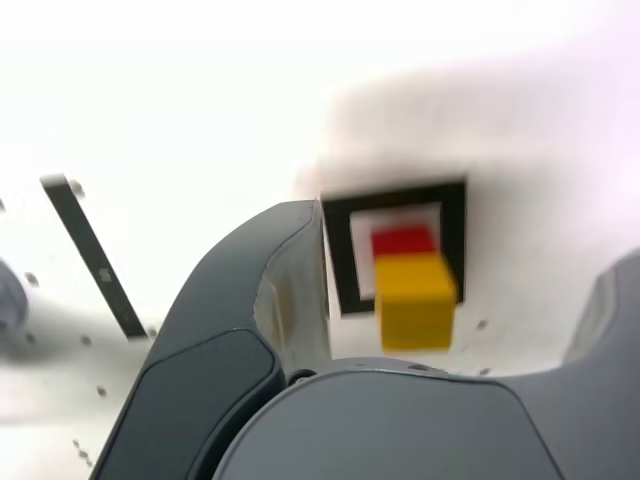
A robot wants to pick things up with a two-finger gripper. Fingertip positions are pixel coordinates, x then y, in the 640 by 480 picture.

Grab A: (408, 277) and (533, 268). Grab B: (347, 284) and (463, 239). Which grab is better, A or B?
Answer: B

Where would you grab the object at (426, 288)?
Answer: [[358, 295], [460, 289]]

